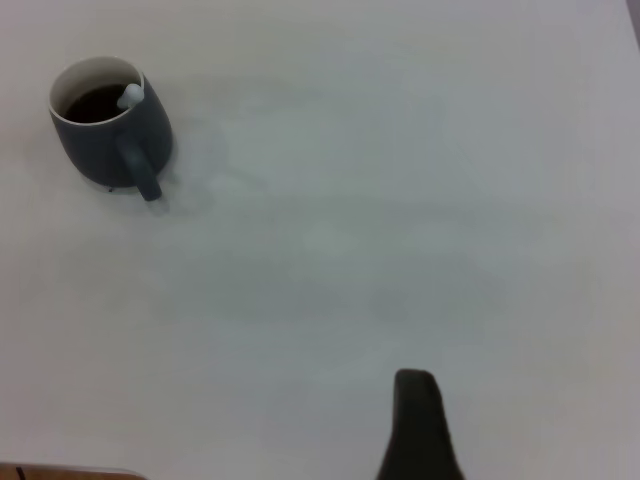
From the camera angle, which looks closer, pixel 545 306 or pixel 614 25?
pixel 545 306

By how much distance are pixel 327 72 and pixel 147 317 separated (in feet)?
1.02

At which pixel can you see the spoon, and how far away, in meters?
(131, 96), 0.505 meters

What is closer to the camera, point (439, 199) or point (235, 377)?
point (235, 377)

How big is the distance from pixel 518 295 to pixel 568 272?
5.1 cm

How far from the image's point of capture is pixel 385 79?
626 mm

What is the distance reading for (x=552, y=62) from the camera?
639 mm

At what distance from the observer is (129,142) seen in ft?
1.68

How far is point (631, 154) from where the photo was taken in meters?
0.58

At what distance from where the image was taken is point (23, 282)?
511 mm

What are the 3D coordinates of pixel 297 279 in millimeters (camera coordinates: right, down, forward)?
(-14, 29, 513)

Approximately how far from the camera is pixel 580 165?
575 mm

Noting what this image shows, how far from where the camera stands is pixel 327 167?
1.874ft

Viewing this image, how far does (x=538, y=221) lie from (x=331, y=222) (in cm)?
18.4

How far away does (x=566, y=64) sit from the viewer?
2.096 feet

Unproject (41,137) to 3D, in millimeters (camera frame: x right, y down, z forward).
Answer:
(-260, -103, 585)

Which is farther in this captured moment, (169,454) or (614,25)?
(614,25)

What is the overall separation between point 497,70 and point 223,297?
370 mm

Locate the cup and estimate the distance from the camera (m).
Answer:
[104,131], 0.499 m
